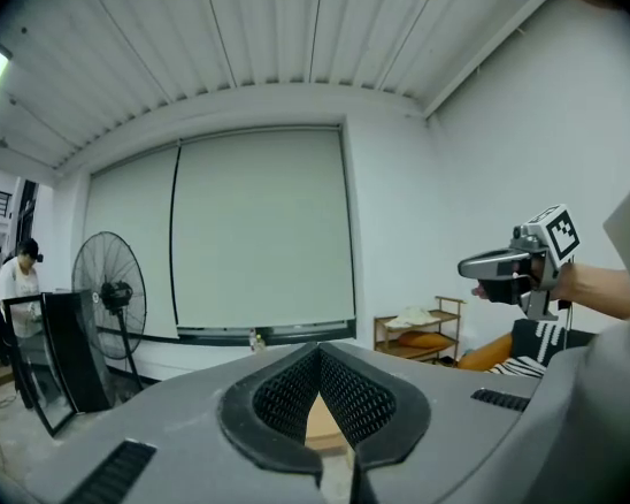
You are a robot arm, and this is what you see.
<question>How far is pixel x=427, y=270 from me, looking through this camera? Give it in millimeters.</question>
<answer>Approx. 1424 mm</answer>
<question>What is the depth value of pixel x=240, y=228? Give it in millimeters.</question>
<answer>Approx. 1463 mm</answer>
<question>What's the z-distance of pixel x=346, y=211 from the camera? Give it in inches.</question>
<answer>Approx. 62.3 in</answer>
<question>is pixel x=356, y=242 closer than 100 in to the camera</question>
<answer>Yes</answer>
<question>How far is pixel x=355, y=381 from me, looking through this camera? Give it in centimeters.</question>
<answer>Approx. 7.3 cm</answer>
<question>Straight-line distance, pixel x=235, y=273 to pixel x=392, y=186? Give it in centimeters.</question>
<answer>Approx. 158.4 cm</answer>
